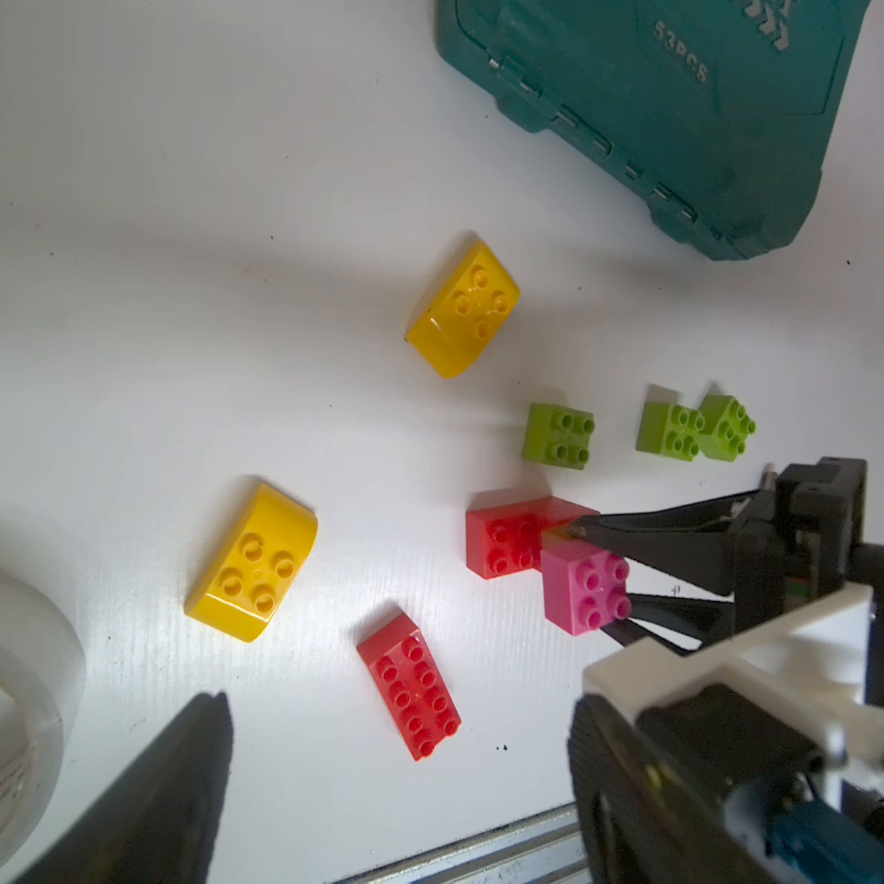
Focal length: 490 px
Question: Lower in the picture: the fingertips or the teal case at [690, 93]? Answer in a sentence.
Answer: In the picture, the fingertips appear lower than the teal case at [690, 93].

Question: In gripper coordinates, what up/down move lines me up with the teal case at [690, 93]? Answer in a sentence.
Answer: In the tool frame, the vertical correction needed to align with the teal case at [690, 93] is 12.1 cm up.

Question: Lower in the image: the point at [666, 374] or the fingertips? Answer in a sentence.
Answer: The fingertips are lower in the image.

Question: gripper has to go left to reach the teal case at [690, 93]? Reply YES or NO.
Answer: NO.

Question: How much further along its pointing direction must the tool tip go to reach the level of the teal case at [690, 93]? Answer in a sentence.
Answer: Depth-wise, along the approach, the teal case at [690, 93] lies in front of the fingers by 22.5 cm.

